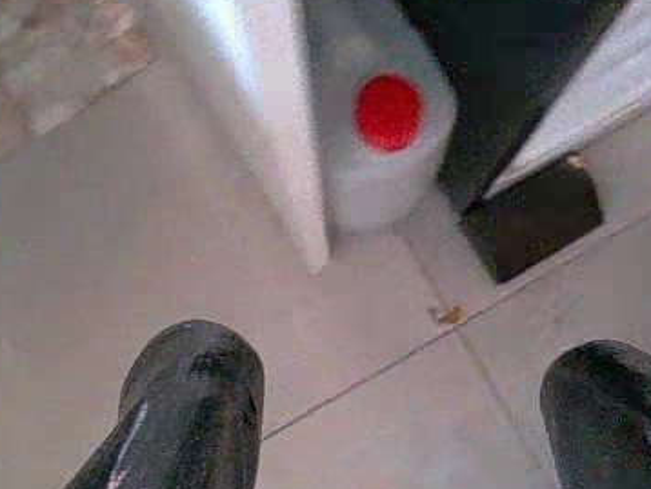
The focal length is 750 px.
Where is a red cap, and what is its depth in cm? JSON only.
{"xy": [390, 109], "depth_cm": 44.3}
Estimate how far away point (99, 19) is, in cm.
69.7
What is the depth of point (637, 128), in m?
0.676
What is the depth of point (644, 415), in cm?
7.9
